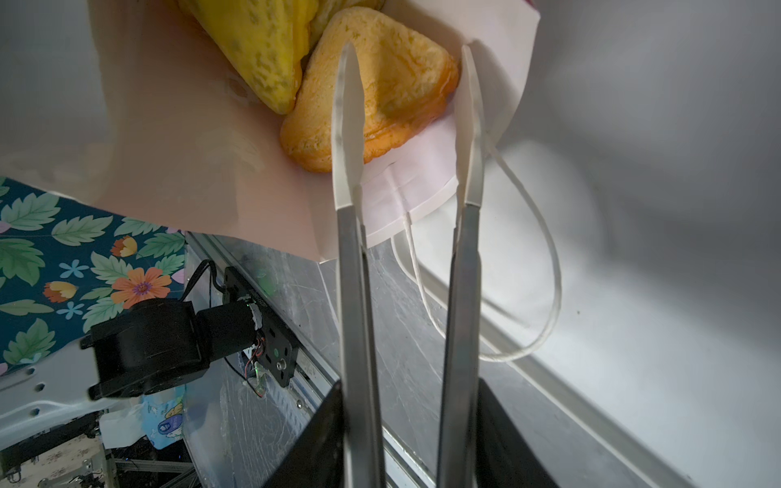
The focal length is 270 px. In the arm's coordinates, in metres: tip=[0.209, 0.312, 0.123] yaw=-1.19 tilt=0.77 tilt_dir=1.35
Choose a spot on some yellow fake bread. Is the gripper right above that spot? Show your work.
Yellow fake bread: pixel (408, 66)
Where the gripper would land: (509, 309)
Offset right in the image ≈ -0.032 m
Offset up in the image ≈ 0.128 m
Image right, in the arm's axes = (cos(yaw), sin(yaw)) = (cos(-1.19), sin(-1.19)) = (0.372, -0.928)
Image up, in the arm's axes = (-sin(yaw), cos(yaw)) = (0.928, 0.372)
Move = offset right × image right + offset up × image up = -0.032 × (0.372, -0.928) + 0.128 × (0.928, 0.372) = (0.107, 0.077) m
New position = tip + move = (0.209, 0.312) + (0.107, 0.077) = (0.316, 0.389) m
Distance to move = √(0.107² + 0.077²) = 0.132 m
Lined up (within 0.02 m)? 0.132 ≥ 0.02, so no
